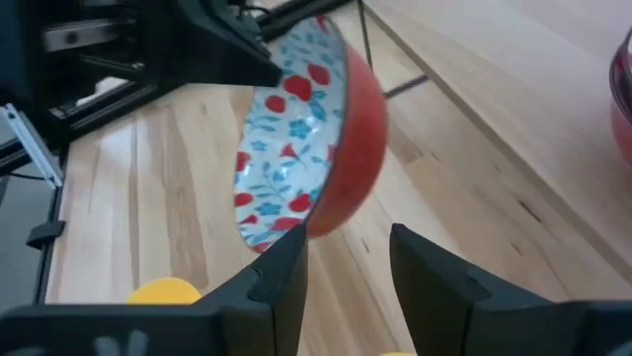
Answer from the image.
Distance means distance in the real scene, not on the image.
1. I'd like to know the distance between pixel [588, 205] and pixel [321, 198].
About 0.149 m.
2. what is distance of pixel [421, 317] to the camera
About 0.081 m.
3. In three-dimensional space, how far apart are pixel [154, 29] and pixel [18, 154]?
About 0.639 m.
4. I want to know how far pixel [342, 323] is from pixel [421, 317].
About 0.252 m.
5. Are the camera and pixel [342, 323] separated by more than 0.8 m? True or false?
False.
